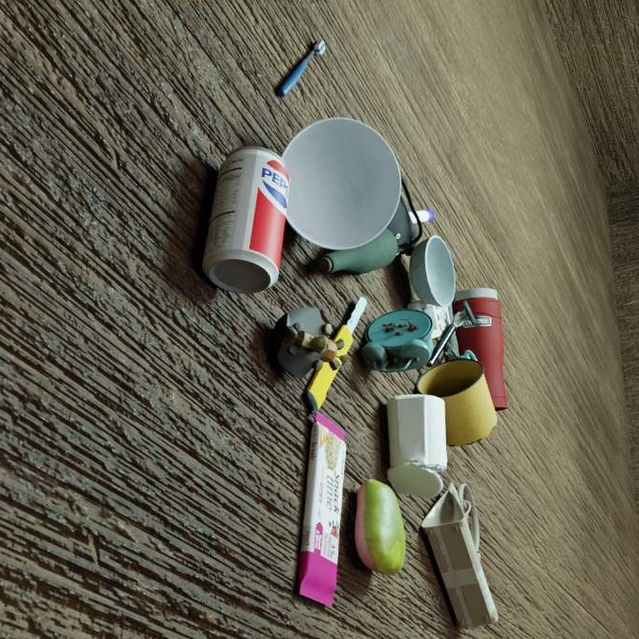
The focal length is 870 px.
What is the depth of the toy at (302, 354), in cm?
91.7
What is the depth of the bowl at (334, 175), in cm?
99.1
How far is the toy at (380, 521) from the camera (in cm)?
100.8
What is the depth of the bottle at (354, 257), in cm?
106.9
